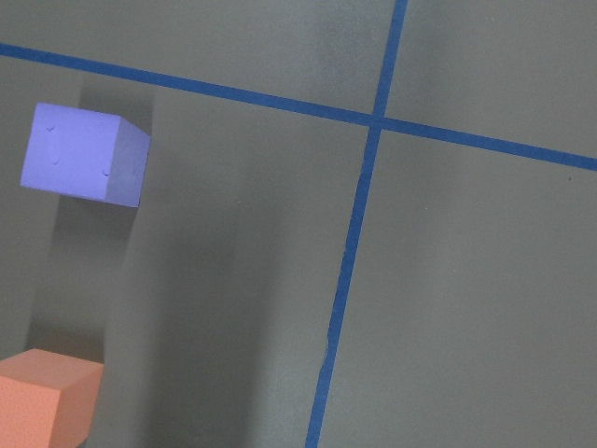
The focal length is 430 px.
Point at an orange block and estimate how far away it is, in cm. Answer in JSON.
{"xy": [48, 389], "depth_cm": 28.7}
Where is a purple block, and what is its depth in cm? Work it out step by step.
Pixel: (88, 154)
Edges: (79, 196), (94, 112)
Size in pixels = √((94 − 79)² + (196 − 112)²) = 85 px
Physical size ≈ 6.0 cm
Depth = focal length × physical size / size in pixels = 430 × 6.0 / 85 = 30.4 cm
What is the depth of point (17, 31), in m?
0.37
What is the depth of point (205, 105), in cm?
36.0
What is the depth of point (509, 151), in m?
0.35
